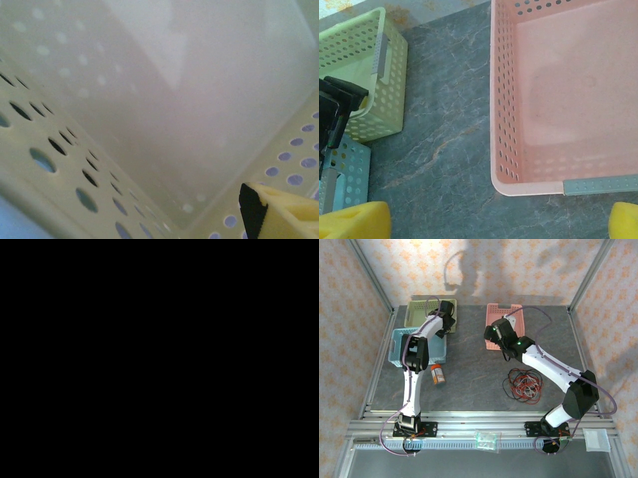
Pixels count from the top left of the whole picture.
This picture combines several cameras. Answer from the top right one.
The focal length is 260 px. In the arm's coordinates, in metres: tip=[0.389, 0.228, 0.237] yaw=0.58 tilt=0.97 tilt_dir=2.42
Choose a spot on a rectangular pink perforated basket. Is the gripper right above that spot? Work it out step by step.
Rectangular pink perforated basket: pixel (596, 98)
Spot straight below the gripper: (576, 236)
Offset right in the image ≈ 0.046 m
Offset up in the image ≈ 0.156 m
Image right, in the arm's axes = (cos(yaw), sin(yaw)) = (cos(0.58), sin(0.58)) = (0.836, 0.548)
Image up, in the arm's axes = (-sin(yaw), cos(yaw)) = (-0.548, 0.836)
Move = offset right × image right + offset up × image up = 0.046 × (0.836, 0.548) + 0.156 × (-0.548, 0.836) = (-0.047, 0.156) m
Goal = tip + move = (0.389, 0.228) + (-0.047, 0.156) = (0.342, 0.384) m
Length of the move = √((-0.047)² + 0.156²) = 0.163 m
Lined up (within 0.02 m)? 0.163 ≥ 0.02, so no
